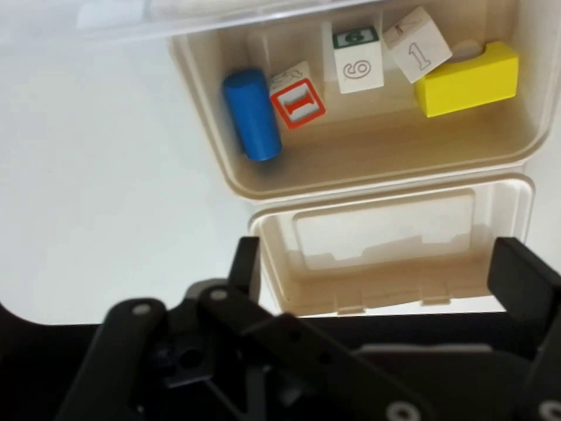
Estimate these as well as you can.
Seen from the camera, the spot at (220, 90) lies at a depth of 11.5 inches.
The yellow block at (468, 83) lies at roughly 10.4 inches from the camera.
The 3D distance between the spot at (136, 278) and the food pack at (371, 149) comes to 11.2 inches.
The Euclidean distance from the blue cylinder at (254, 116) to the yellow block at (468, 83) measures 5.5 inches.
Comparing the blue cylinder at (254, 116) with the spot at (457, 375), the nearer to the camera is the spot at (457, 375).
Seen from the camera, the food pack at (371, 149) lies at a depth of 12.7 inches.
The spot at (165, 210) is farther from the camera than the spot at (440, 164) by 3.6 inches.
